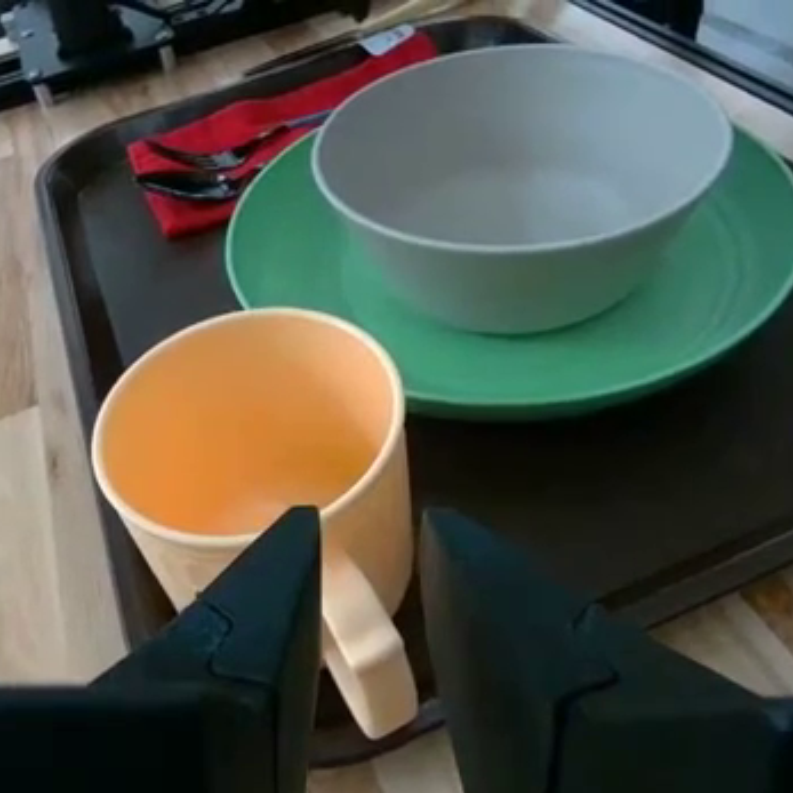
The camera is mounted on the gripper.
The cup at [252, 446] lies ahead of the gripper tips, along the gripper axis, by 14.5 centimeters.
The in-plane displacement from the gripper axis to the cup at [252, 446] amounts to 3.2 centimeters left and 4.3 centimeters down.
